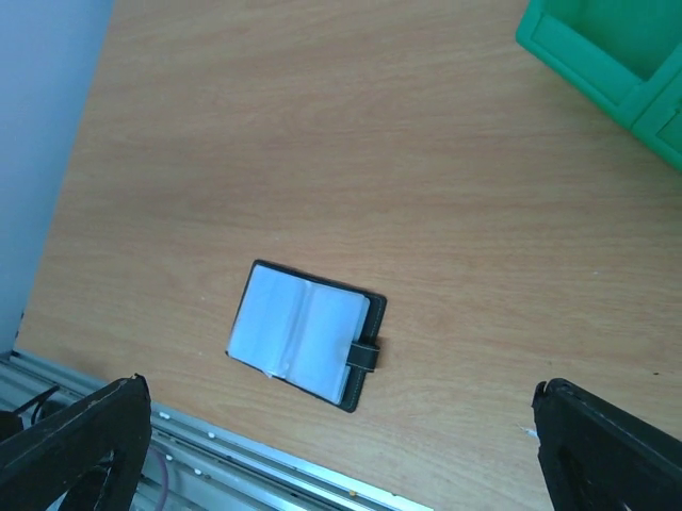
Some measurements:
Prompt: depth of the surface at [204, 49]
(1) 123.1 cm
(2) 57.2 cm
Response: 2

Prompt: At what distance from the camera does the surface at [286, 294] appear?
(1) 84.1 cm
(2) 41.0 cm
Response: 2

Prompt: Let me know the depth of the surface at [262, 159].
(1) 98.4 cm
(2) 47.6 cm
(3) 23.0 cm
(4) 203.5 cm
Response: 2

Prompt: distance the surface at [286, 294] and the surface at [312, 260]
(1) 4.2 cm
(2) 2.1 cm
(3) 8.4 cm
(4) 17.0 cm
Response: 1

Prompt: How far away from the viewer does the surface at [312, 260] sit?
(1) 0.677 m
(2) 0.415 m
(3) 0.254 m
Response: 2

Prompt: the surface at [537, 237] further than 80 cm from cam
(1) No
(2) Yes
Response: 1

